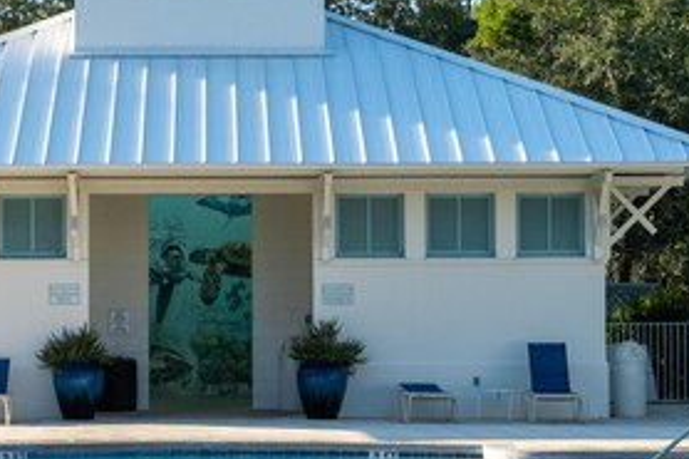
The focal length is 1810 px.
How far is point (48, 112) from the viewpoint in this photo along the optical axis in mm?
21579

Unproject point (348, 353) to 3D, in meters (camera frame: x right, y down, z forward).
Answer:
(0.04, 1.46, 21.42)

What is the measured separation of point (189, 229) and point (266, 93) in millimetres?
2816

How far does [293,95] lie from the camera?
2219 centimetres

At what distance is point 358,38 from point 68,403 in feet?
20.6

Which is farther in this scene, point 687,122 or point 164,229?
point 687,122

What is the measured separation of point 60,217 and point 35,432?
3.41 meters

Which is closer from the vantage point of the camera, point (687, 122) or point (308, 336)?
point (308, 336)

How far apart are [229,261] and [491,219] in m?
3.91

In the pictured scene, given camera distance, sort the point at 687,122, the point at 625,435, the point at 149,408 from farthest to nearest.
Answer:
the point at 687,122 → the point at 149,408 → the point at 625,435

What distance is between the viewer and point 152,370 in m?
24.3

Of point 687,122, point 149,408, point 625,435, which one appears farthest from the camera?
point 687,122

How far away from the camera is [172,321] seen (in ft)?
79.1

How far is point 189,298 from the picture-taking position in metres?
24.1

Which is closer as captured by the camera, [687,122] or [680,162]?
[680,162]

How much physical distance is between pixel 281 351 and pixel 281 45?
13.1 feet

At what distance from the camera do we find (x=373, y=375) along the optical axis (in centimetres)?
2203

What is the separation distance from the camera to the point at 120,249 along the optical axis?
78.1 feet

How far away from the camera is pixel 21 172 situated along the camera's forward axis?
2100 cm

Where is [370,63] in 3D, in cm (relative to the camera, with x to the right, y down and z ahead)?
(33, -212, 2315)

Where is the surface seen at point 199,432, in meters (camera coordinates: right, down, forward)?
(-1.58, 2.21, 19.61)

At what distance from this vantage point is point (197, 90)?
72.8ft

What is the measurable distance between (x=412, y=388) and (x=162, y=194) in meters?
4.11
